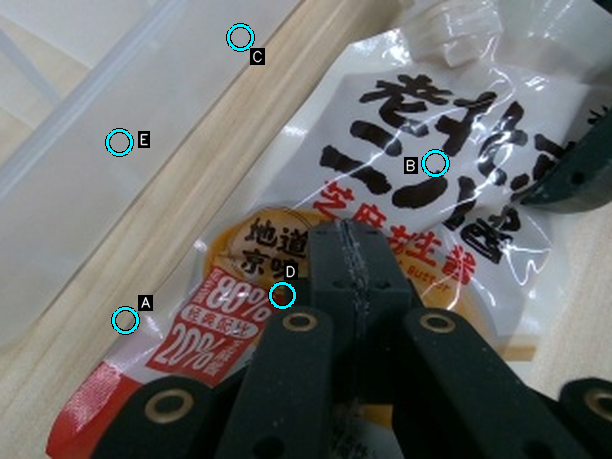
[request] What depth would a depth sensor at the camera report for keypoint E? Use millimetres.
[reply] 90
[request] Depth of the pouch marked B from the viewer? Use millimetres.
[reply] 99
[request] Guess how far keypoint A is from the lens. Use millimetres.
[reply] 109
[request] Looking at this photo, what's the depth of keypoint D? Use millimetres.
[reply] 90
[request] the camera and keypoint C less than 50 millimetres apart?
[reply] No.
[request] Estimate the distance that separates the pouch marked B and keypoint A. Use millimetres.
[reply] 88
